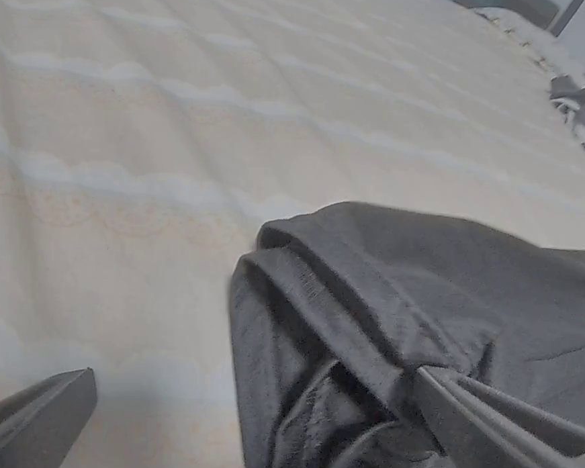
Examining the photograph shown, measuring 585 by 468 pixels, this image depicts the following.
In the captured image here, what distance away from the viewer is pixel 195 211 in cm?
14.1

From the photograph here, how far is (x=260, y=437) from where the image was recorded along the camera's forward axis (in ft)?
0.335

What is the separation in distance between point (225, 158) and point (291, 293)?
0.078 metres

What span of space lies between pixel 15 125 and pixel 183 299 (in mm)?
111

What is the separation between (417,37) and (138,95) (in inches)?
18.44

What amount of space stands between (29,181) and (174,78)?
0.357 ft

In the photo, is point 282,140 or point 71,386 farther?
point 282,140

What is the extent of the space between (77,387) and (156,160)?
0.102 metres

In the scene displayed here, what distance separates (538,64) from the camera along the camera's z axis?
3.339 feet

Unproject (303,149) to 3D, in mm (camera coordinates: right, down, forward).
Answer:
(7, -48, 195)

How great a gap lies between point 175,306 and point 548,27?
6.701ft

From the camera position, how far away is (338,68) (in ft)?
0.927

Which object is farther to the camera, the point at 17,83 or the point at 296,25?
the point at 296,25

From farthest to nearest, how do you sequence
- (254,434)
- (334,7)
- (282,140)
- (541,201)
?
(334,7) → (541,201) → (282,140) → (254,434)

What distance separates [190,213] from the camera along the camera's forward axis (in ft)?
0.458

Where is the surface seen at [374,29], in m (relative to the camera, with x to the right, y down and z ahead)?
(0.112, -0.262, 0.407)

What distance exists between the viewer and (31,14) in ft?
0.563

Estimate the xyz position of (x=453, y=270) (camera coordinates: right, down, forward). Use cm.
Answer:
(8.1, 1.9, 17.1)

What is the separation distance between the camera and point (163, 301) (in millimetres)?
115

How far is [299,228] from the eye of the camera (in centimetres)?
14.0

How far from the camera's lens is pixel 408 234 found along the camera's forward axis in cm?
16.7

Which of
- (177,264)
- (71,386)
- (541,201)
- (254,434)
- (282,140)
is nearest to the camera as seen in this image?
(71,386)

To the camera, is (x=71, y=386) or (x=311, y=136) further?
(x=311, y=136)
